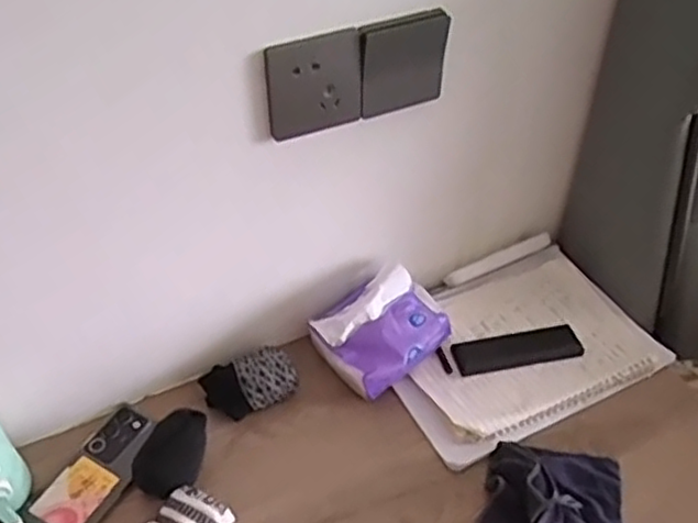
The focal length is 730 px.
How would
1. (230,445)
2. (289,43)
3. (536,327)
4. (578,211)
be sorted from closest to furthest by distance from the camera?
(289,43) → (230,445) → (536,327) → (578,211)

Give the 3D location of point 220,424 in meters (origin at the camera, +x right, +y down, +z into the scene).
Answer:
(-0.131, 0.166, 0.740)

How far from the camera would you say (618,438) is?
2.368 feet

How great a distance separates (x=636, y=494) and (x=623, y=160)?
362 mm

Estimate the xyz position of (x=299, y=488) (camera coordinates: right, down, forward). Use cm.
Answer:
(-4.8, 22.1, 71.1)

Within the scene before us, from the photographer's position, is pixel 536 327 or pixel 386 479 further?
pixel 536 327

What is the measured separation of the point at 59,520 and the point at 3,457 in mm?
77

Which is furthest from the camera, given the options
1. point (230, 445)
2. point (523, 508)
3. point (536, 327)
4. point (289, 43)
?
point (536, 327)

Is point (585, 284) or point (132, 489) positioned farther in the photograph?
point (585, 284)

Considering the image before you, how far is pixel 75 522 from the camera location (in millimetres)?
667

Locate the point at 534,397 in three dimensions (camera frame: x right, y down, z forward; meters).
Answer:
(0.189, 0.138, 0.752)

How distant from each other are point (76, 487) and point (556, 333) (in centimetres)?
51.5

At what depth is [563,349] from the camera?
0.785 m

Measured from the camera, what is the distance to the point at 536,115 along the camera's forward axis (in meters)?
0.848

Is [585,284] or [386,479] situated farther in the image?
[585,284]

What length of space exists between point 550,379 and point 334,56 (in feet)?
1.314

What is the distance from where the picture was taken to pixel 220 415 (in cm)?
74.4

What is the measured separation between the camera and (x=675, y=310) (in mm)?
827

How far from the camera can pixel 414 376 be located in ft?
2.550

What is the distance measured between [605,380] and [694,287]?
152 millimetres

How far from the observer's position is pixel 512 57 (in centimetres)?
82.8

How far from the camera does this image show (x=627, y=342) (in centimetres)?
79.7

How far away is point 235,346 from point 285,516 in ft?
0.645
